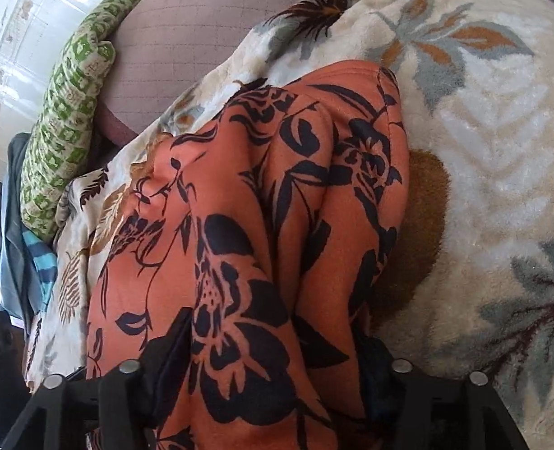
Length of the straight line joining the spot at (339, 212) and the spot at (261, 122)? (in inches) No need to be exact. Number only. 2
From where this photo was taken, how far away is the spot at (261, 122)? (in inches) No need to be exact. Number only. 5
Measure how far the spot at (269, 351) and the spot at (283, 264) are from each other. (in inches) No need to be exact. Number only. 1
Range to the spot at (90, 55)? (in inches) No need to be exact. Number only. 12
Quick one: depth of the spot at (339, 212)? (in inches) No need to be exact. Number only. 4
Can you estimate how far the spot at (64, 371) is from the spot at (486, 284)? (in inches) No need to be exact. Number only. 19
